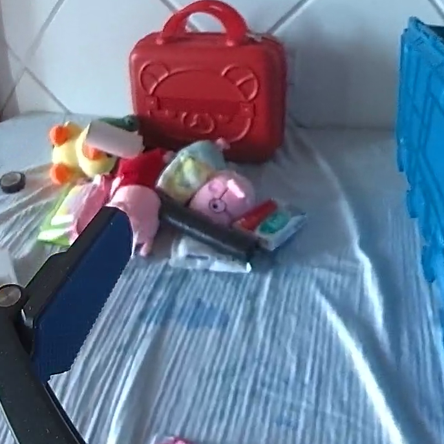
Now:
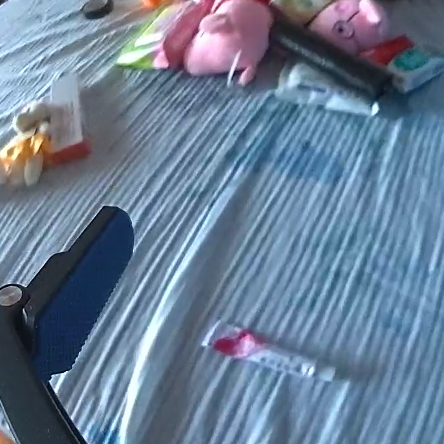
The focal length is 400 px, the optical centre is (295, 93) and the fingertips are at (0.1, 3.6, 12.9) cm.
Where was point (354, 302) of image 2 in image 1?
[252, 410]
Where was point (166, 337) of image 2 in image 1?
out of view
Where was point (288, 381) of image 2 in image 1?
out of view
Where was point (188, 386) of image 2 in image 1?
out of view
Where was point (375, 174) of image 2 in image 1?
[254, 317]
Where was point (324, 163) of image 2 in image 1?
[214, 314]
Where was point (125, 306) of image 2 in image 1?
[87, 427]
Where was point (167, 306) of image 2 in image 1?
[117, 427]
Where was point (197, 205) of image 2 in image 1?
[123, 355]
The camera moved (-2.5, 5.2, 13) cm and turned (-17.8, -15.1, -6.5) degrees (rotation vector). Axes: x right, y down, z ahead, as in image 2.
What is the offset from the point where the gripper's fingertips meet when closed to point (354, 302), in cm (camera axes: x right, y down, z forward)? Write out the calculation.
Match in image 1: (252, 410)
Lens distortion: too large to triangulate
Estimated depth: about 27.5 cm
Right of the camera: about 4.5 cm
Down from the camera: about 16.1 cm
Offset = (right, down, depth) - fingertips = (4.5, 16.1, 27.5) - (0.1, 3.6, 12.9) = (4.4, 12.5, 14.6) cm
Between the fingers? no
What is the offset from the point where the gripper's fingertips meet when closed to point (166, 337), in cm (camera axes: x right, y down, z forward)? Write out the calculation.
Match in image 1: out of view, so can't triangulate
Estimated depth: about 25.0 cm
Right of the camera: about -9.8 cm
Down from the camera: about 18.5 cm
Offset = (right, down, depth) - fingertips = (-9.8, 18.5, 25.0) - (0.1, 3.6, 12.9) = (-9.9, 14.9, 12.1) cm
Between the fingers? no
